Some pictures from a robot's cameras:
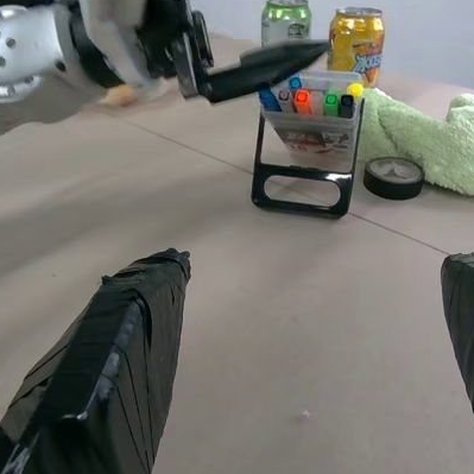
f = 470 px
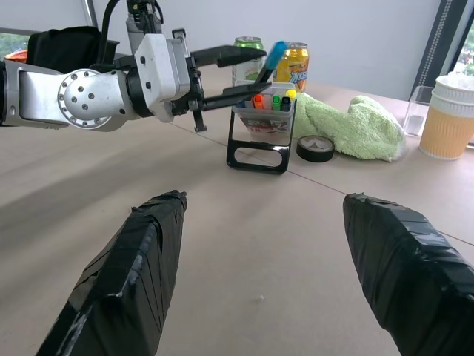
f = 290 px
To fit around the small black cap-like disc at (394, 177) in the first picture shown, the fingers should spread 47 millimeters.
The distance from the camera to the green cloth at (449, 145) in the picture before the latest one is 377 millimeters.
